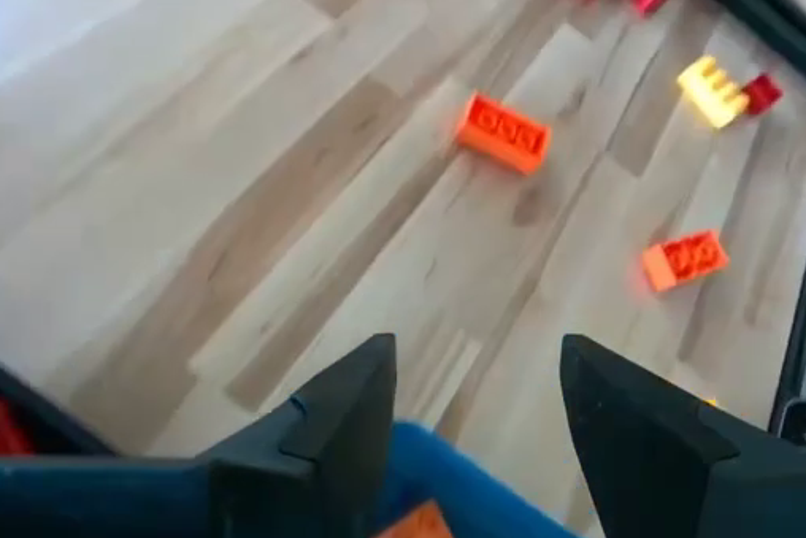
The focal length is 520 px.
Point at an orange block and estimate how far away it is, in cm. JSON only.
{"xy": [508, 137], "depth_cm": 37.2}
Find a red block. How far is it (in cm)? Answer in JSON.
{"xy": [762, 91], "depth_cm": 50.2}
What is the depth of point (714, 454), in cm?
6.1
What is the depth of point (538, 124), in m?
0.383
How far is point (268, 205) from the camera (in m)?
0.313
